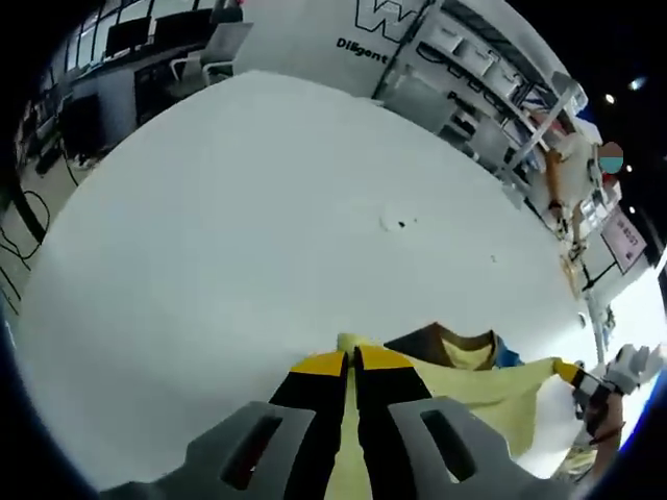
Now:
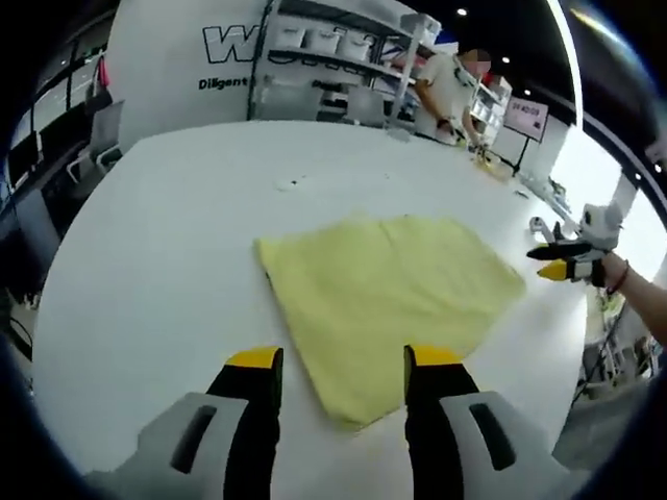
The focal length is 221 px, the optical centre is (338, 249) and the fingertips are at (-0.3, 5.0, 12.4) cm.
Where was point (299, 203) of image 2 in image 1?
[393, 254]
